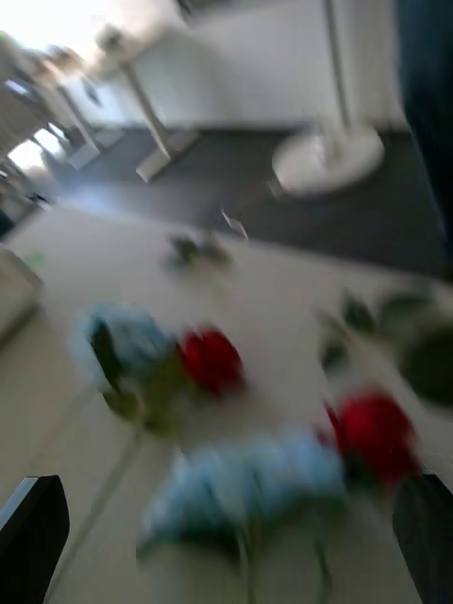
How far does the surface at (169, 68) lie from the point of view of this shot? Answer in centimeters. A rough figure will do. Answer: Approx. 254 centimeters
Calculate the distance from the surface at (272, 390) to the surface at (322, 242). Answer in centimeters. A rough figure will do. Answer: Approx. 127 centimeters
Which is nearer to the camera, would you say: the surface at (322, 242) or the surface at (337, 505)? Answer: The surface at (337, 505)
